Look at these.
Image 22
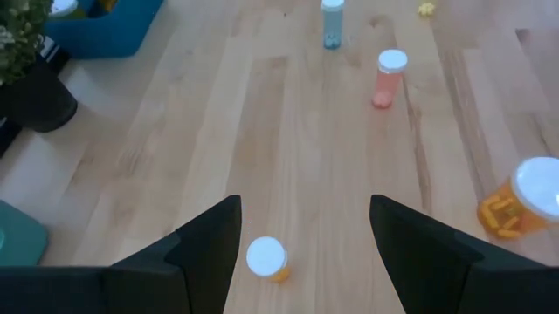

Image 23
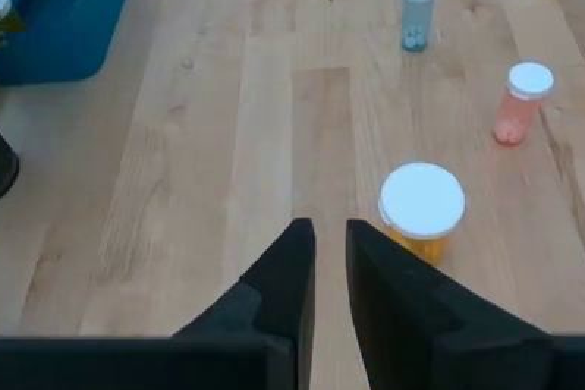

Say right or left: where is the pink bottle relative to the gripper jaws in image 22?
right
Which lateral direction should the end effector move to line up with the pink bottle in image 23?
right
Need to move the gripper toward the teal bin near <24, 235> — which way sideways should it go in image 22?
left
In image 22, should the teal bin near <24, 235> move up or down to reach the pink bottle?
up
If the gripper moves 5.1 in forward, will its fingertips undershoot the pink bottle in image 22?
Yes
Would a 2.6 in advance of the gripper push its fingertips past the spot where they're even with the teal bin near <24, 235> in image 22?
No
